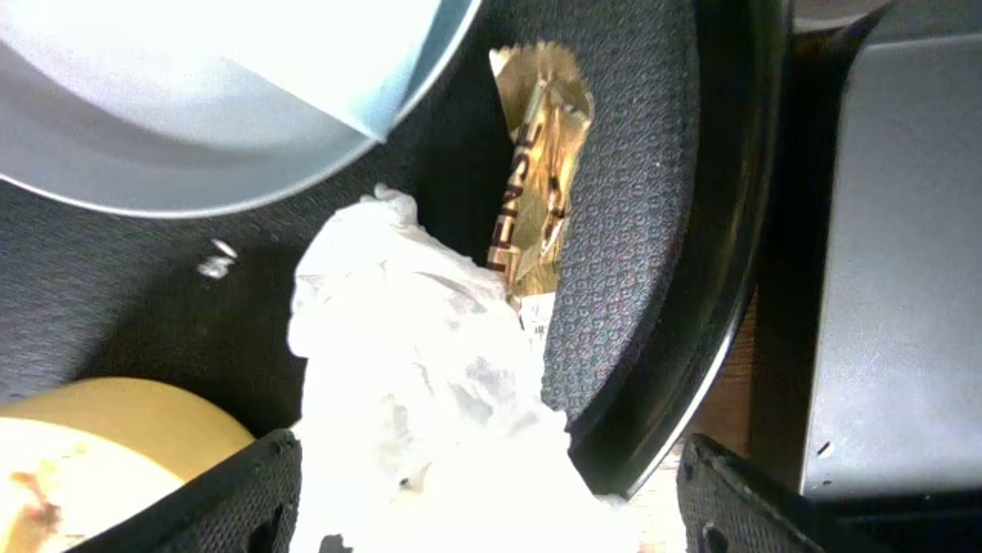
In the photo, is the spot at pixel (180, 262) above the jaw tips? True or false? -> true
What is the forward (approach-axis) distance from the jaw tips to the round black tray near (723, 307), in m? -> 0.062 metres
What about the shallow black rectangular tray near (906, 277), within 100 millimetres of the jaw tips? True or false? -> false
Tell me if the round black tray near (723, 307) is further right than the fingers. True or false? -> true
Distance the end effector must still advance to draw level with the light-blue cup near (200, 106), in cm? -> 8.2 centimetres
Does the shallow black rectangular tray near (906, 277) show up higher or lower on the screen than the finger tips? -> higher
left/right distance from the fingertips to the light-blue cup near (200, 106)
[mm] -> left 86 millimetres
